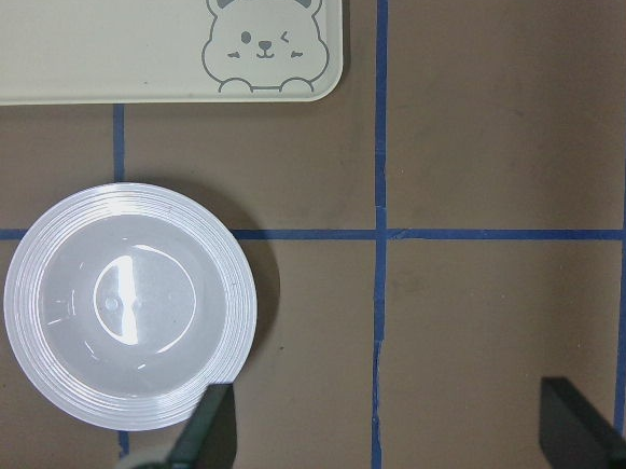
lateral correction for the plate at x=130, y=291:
Left: 21.5cm.
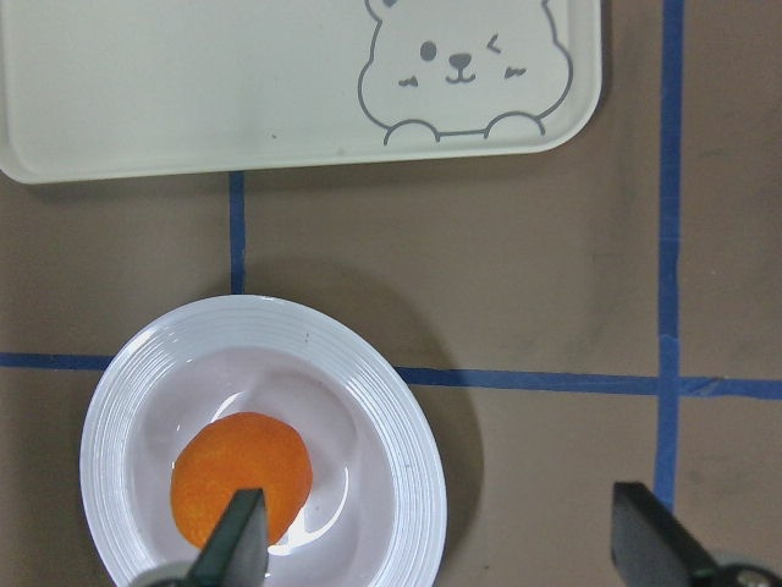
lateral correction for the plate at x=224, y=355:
Left: 10.9cm.
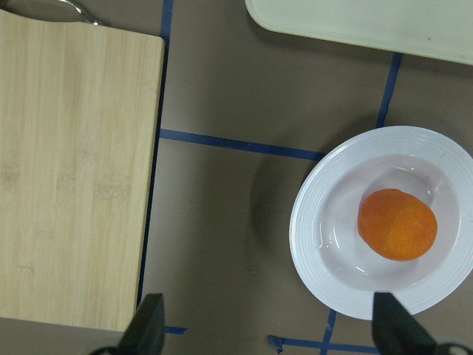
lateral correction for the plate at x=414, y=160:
Right: 17.3cm.
